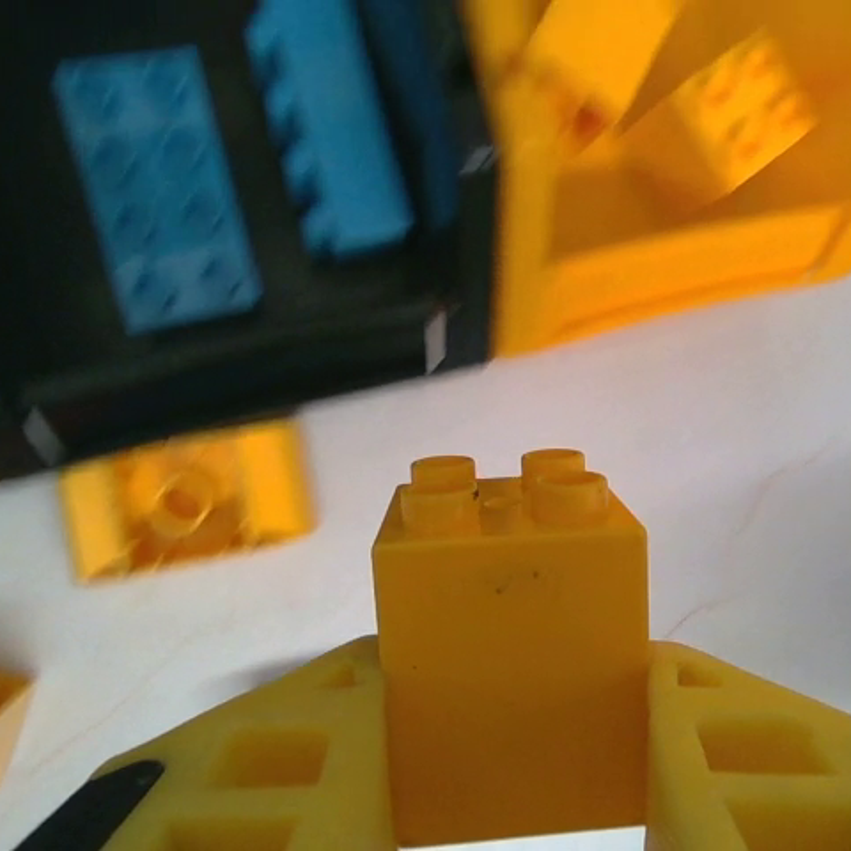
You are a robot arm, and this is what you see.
**Question:** The blue lego at pixel [137, 110] width, in cm? Round it. Don't use digits.
**Answer:** three centimetres

**Question:** Need to know how long the blue lego at pixel [137, 110] is before moving on. Answer in cm. Round it. Don't use digits.
**Answer:** seven centimetres

